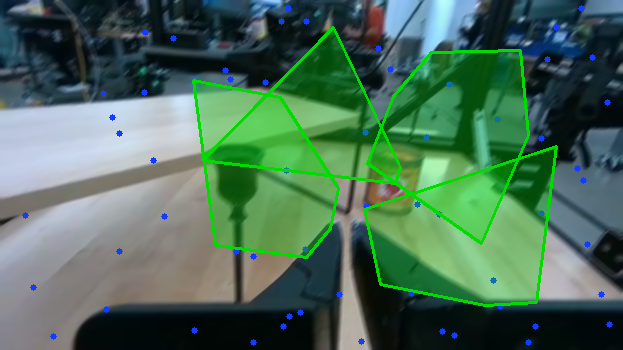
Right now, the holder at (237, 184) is 8.9 cm from the gripper tips.
